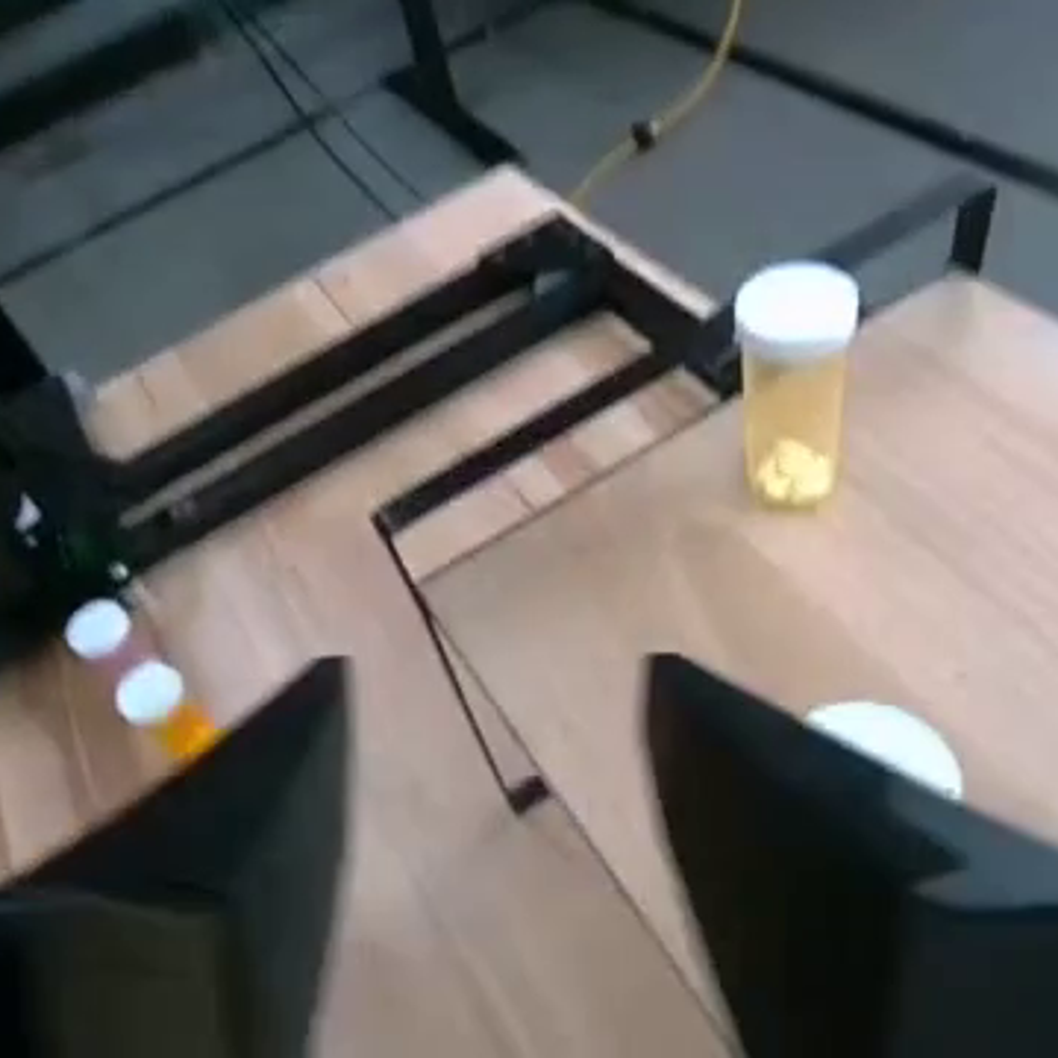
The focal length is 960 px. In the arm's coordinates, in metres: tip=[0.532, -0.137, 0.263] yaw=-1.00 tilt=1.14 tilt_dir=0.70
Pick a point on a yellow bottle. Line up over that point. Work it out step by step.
Yellow bottle: at (794, 383)
Where the gripper would land: (637, 1007)
Gap right in the picture ~ 0.061 m
Gap up in the picture ~ 0.118 m
Picture right, in the arm's axes = (cos(yaw), sin(yaw)) = (cos(-1.00), sin(-1.00)) = (0.540, -0.841)
Picture up, in the arm's axes = (-sin(yaw), cos(yaw)) = (0.841, 0.540)
Move = gap right * picture right + gap up * picture up = 0.061 * (0.540, -0.841) + 0.118 * (0.841, 0.540) = (0.132, 0.012) m
New position = tip + move = (0.532, -0.137) + (0.132, 0.012) = (0.664, -0.125) m
Length of the move = sqrt(0.132**2 + 0.012**2) = 0.133 m
Already lined up (within 0.02 m)? 0.133 >= 0.02, so no
